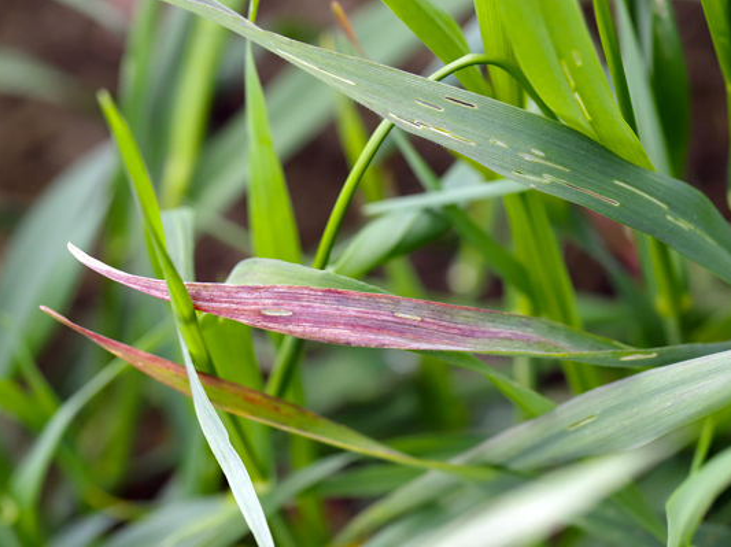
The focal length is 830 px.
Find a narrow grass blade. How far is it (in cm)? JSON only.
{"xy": [261, 406], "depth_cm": 15.8}
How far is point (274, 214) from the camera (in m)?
0.17
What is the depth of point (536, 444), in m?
0.17
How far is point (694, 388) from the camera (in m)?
0.14
